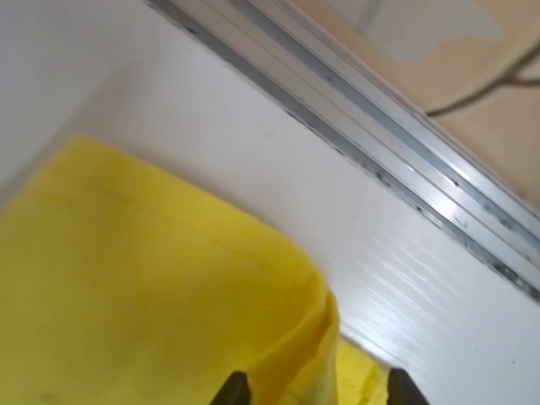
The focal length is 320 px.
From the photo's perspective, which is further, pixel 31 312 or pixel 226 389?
pixel 31 312

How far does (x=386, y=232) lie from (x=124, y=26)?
14.5 centimetres

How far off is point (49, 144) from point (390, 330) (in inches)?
6.41

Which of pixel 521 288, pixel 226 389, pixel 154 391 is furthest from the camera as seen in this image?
pixel 521 288

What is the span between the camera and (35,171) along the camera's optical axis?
0.447ft

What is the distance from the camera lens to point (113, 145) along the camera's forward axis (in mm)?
140

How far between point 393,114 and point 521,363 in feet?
0.461

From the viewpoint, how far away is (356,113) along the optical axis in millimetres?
168

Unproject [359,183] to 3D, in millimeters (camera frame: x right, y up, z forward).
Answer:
(44, 8, 148)

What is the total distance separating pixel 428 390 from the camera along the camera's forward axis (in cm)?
14.1

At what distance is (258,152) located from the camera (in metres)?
0.145

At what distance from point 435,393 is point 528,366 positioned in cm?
5.4

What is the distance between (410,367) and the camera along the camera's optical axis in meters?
0.141

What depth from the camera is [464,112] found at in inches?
6.23

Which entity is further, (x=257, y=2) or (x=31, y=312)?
(x=257, y=2)

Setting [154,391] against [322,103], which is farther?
[322,103]

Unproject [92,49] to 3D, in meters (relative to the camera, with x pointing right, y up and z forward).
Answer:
(-0.073, 0.059, 0.145)

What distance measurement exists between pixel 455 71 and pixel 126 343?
0.599 ft

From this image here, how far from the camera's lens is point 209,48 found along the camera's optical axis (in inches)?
6.34

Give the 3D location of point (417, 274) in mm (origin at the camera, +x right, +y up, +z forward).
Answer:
(73, -33, 145)

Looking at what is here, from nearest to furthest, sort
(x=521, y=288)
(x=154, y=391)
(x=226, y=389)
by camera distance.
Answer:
1. (x=226, y=389)
2. (x=154, y=391)
3. (x=521, y=288)

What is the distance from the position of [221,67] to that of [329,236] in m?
0.087

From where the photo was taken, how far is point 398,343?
0.462ft
